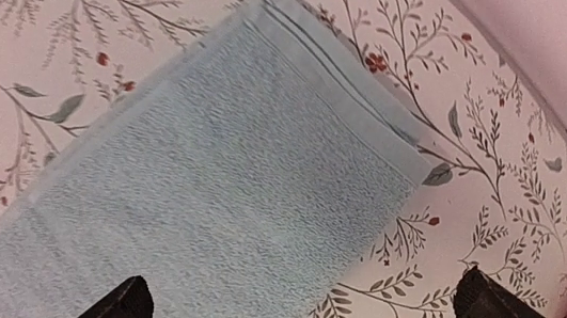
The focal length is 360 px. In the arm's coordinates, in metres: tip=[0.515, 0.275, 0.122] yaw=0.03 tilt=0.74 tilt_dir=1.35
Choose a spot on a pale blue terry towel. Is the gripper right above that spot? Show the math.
Pale blue terry towel: pixel (249, 173)
Where the gripper would land: (260, 255)
Gap right in the picture ≈ -0.006 m
Gap up in the picture ≈ 0.048 m
Picture right, in the arm's axes = (cos(yaw), sin(yaw)) = (cos(0.03), sin(0.03)) = (1.000, 0.030)
Picture up, in the arm's axes = (-sin(yaw), cos(yaw)) = (-0.030, 1.000)
Move = gap right × picture right + gap up × picture up = -0.006 × (1.000, 0.030) + 0.048 × (-0.030, 1.000) = (-0.007, 0.048) m
Goal = tip + move = (0.515, 0.275) + (-0.007, 0.048) = (0.508, 0.323) m
Length of the move = √((-0.007)² + 0.048²) = 0.049 m
Lined up (within 0.02 m)? 0.049 ≥ 0.02, so no
